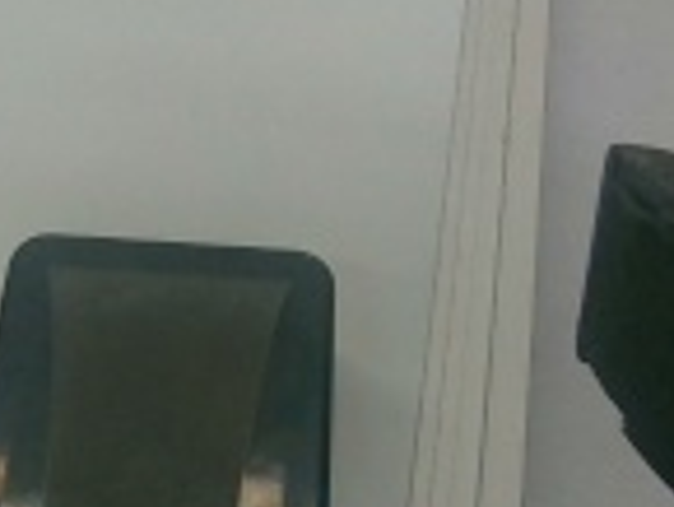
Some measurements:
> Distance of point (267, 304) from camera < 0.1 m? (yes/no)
No.
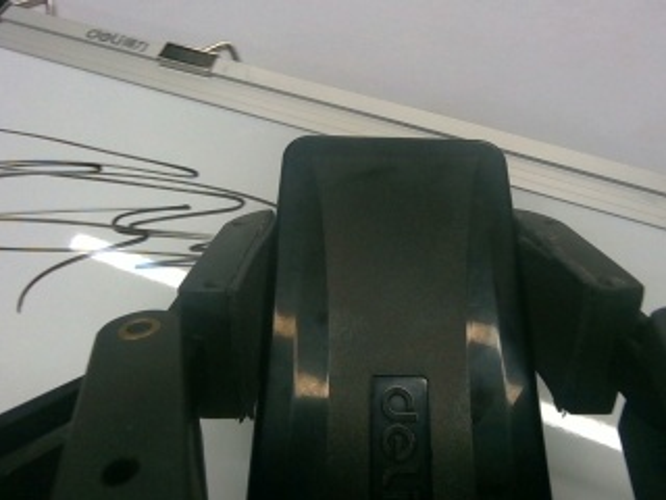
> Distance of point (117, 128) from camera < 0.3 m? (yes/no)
Yes.
